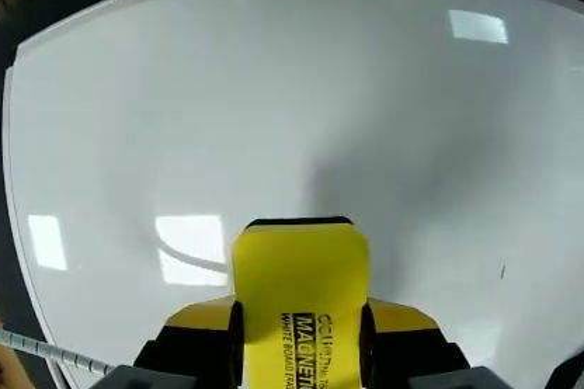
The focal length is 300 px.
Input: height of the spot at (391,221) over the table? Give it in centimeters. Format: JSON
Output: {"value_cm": 0.0}
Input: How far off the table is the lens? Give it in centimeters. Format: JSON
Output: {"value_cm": 17.8}
